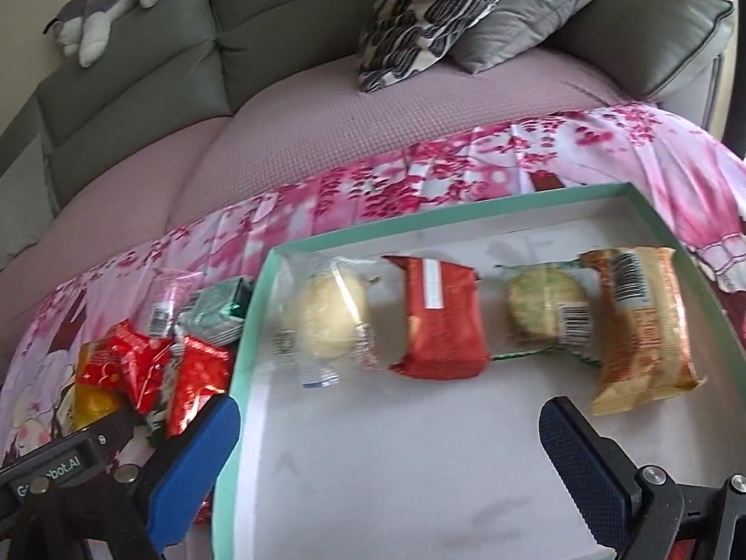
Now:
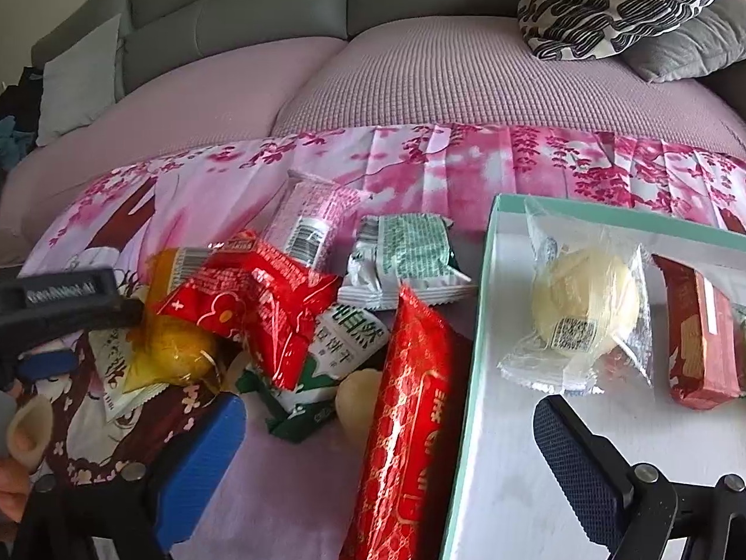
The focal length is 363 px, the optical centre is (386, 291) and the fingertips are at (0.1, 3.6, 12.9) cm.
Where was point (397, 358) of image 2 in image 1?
[181, 382]
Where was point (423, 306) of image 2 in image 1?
[207, 346]
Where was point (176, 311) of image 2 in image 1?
[87, 380]
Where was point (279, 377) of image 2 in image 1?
[139, 408]
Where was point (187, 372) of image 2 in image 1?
[99, 417]
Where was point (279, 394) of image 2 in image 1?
[146, 419]
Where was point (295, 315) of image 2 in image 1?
[147, 369]
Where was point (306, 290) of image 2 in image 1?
[151, 351]
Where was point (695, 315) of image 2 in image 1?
[409, 298]
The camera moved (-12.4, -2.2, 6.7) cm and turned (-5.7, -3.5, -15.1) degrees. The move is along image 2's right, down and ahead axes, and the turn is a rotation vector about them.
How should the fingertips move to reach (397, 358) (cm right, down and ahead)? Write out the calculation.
In image 1: (181, 382)
Lens distortion: too large to triangulate
Depth ≈ 13.3 cm
Right of the camera = (x - centre x) · depth / focal length = (397 - 386) · 13.3 / 363 = 0.4 cm
Down from the camera = (y - centre y) · depth / focal length = (358 - 291) · 13.3 / 363 = 2.5 cm
Offset = (right, down, depth) - fingertips = (0.4, 2.5, 13.3) - (0.1, 3.6, 12.9) = (0.3, -1.1, 0.4) cm
Between the fingers? maybe
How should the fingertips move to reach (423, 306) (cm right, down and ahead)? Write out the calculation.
In image 1: (207, 346)
Lens distortion: too large to triangulate
Depth ≈ 15.7 cm
Right of the camera = (x - centre x) · depth / focal length = (423 - 386) · 15.7 / 363 = 1.6 cm
Down from the camera = (y - centre y) · depth / focal length = (306 - 291) · 15.7 / 363 = 0.6 cm
Offset = (right, down, depth) - fingertips = (1.6, 0.6, 15.7) - (0.1, 3.6, 12.9) = (1.5, -3.0, 2.8) cm
Between the fingers? no
